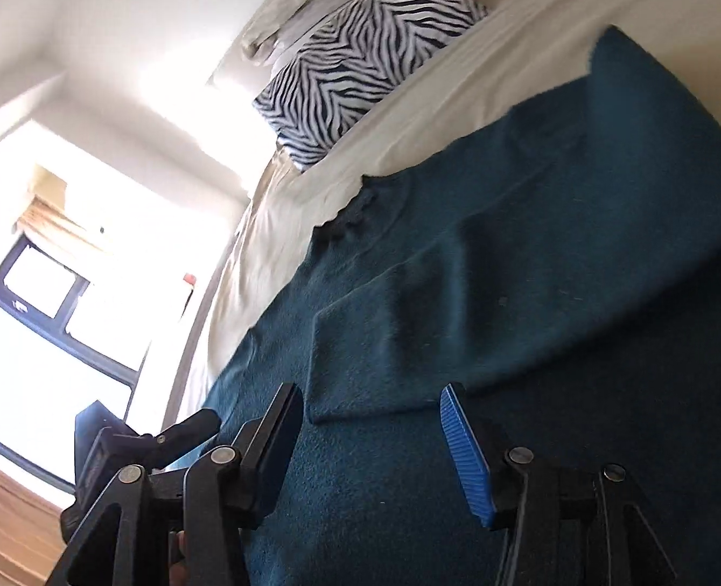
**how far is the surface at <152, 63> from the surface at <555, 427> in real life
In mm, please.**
2431 mm

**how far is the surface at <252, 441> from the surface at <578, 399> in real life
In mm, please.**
120 mm

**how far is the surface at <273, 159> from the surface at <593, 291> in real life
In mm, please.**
1562 mm

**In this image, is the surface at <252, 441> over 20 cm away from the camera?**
no

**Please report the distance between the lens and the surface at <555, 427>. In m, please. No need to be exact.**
0.11 m

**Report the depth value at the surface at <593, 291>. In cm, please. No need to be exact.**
11 cm

